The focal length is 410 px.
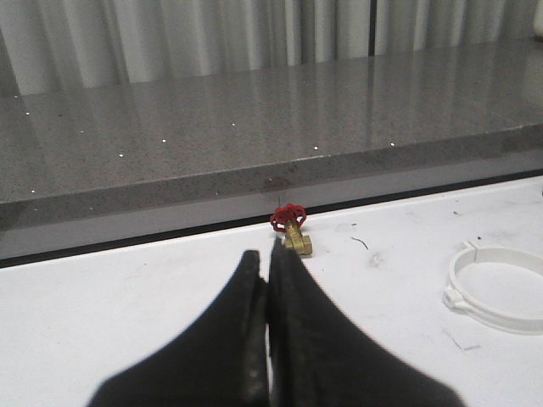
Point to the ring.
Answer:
(501, 287)

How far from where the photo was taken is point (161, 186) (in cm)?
57.1

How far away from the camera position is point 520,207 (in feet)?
1.976

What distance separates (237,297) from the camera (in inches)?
3.69

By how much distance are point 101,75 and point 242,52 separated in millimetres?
387

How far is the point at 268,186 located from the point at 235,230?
82 millimetres

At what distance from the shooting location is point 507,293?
0.455m

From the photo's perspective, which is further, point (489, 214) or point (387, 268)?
point (489, 214)

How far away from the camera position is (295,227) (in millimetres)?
561

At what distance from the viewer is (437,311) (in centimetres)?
44.1

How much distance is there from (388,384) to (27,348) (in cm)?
49.0

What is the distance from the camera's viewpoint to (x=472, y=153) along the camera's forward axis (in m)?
0.629

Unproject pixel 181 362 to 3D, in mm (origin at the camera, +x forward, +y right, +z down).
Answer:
(66, -14, 28)

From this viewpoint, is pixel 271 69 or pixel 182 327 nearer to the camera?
pixel 182 327

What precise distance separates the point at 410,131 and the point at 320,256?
0.258 meters

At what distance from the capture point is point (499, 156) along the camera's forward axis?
0.643 metres

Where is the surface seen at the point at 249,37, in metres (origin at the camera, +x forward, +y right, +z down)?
(1.144, -0.064, -0.403)

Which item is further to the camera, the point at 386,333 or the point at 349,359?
the point at 386,333
